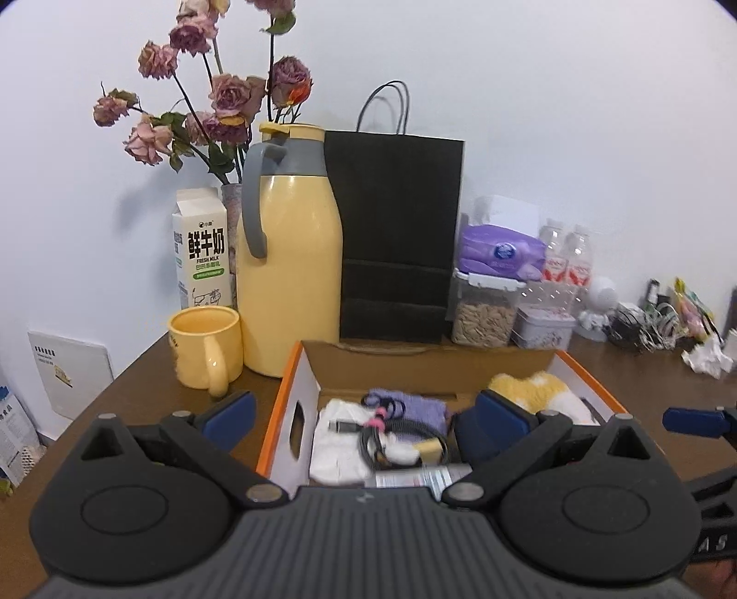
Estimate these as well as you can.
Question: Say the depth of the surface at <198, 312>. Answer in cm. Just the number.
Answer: 42.9

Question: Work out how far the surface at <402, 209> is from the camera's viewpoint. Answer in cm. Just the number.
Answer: 50.1

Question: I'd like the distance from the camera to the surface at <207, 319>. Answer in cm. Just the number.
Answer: 43.3

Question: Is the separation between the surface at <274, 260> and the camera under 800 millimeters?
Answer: Yes

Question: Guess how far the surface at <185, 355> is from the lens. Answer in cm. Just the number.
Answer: 36.4

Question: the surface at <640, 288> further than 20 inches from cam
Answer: Yes

